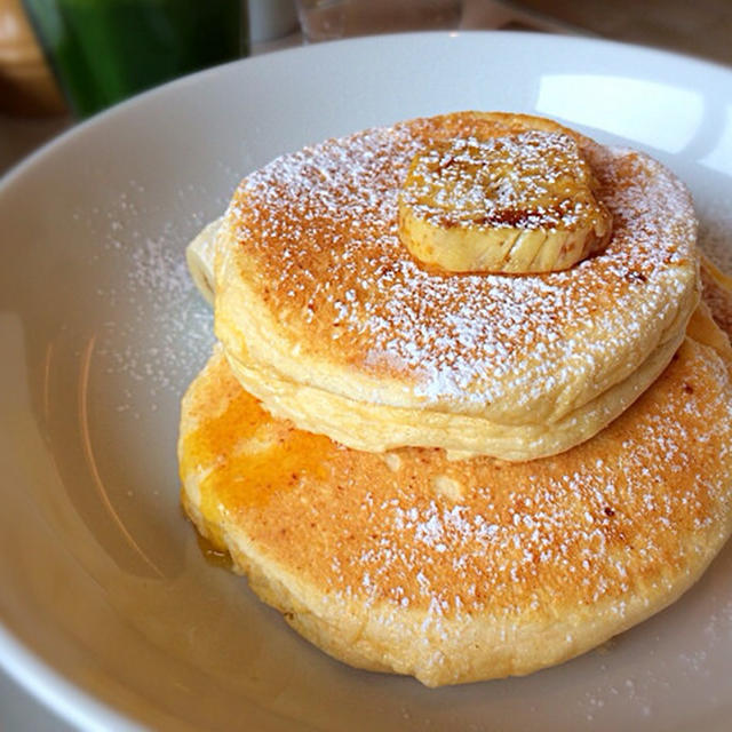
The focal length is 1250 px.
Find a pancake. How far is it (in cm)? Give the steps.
Location: (438, 325)
Edges: (215, 291), (689, 315)
Apparent span = √((689 - 215)² + (315 - 291)²) = 475 px
Real span ≈ 10.8 cm
Depth = focal length · real span / apparent span = 1250 · 10.8 / 475 = 28.4 cm
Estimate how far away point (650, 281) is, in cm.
28.5
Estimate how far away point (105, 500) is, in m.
0.31
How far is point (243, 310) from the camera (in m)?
0.29
